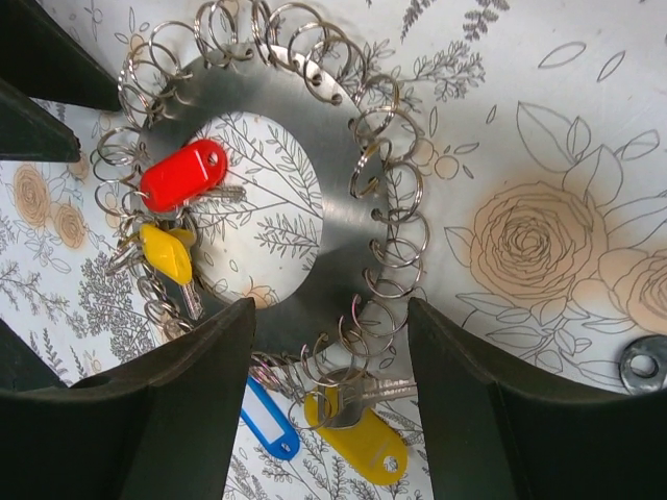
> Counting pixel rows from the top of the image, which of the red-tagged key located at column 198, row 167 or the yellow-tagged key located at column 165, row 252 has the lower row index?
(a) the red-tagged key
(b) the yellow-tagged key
a
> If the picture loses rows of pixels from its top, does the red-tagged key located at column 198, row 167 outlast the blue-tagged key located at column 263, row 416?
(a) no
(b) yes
a
